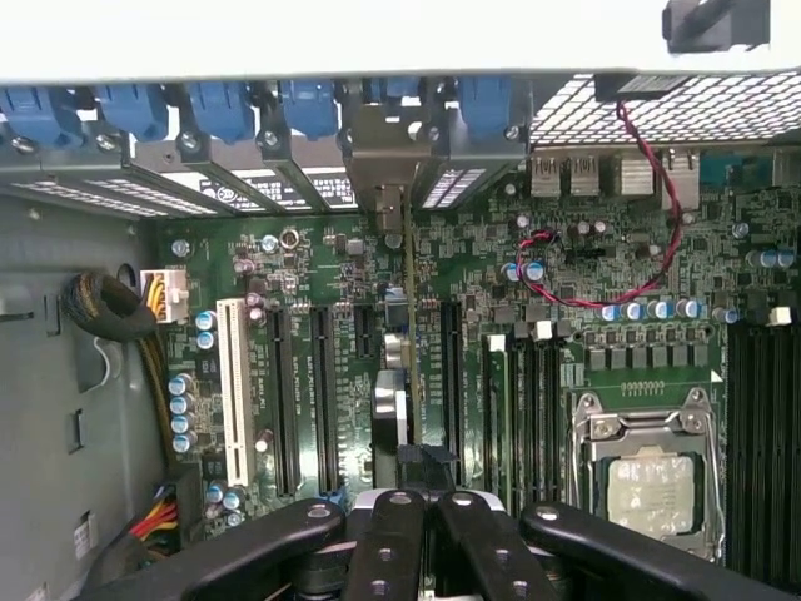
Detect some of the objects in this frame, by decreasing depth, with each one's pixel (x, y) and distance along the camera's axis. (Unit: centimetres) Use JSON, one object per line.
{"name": "black RAM slot", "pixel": [764, 401], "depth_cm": 24.4}
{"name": "green motherboard", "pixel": [617, 413], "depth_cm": 24.3}
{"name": "blue capacitor", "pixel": [786, 258], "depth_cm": 23.6}
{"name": "black RAM slot", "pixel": [323, 357], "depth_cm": 23.6}
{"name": "blue capacitor", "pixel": [608, 313], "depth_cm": 23.5}
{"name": "black RAM slot", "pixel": [451, 313], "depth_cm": 23.4}
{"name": "black RAM slot", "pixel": [363, 314], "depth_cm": 23.4}
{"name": "blue capacitor", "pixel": [532, 271], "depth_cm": 23.3}
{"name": "blue capacitor", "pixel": [215, 492], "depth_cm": 23.2}
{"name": "black RAM slot", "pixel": [278, 323], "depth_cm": 23.2}
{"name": "blue capacitor", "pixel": [179, 385], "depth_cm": 22.9}
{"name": "blue capacitor", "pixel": [207, 319], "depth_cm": 22.8}
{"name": "white PCI slot", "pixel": [232, 328], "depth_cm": 22.3}
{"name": "white power connector", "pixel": [173, 301], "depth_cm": 21.4}
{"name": "blue plastic latch", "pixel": [397, 87], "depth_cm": 11.6}
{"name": "blue plastic latch", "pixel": [309, 108], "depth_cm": 11.3}
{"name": "blue plastic latch", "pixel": [484, 102], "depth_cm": 11.3}
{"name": "blue plastic latch", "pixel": [222, 110], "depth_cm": 11.1}
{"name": "blue plastic latch", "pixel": [138, 110], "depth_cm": 11.1}
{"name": "blue plastic latch", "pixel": [48, 117], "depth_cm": 10.9}

